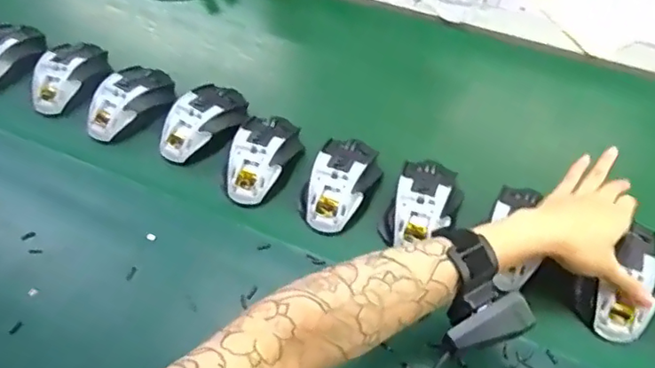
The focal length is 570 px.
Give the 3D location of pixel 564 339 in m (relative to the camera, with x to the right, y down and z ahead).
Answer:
(0.214, 0.140, 0.511)

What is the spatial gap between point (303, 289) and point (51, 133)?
1.552 feet

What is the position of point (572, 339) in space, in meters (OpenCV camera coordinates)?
(0.221, 0.140, 0.511)

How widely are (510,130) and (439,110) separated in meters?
0.118

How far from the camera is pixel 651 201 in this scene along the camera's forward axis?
839 millimetres

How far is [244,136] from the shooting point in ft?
2.062

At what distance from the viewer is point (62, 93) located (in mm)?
702

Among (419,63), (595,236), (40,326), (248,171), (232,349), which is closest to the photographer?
(232,349)

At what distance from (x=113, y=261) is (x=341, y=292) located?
29.0cm

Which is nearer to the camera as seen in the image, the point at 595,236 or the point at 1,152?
the point at 595,236

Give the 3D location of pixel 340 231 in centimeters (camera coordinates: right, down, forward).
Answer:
(1.4, 4.9, 58.7)

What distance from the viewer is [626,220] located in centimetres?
50.0

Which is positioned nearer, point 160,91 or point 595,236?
point 595,236

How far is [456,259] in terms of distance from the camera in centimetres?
42.8

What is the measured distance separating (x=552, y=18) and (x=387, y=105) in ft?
0.886

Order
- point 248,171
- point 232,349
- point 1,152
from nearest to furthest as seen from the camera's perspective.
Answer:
1. point 232,349
2. point 248,171
3. point 1,152

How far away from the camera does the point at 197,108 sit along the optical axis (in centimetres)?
66.1

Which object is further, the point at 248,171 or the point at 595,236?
the point at 248,171

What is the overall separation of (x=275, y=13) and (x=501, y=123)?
1.360ft

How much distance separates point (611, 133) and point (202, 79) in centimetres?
60.7

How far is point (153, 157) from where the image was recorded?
2.178ft

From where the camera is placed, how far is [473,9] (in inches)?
30.54

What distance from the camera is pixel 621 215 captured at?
503mm
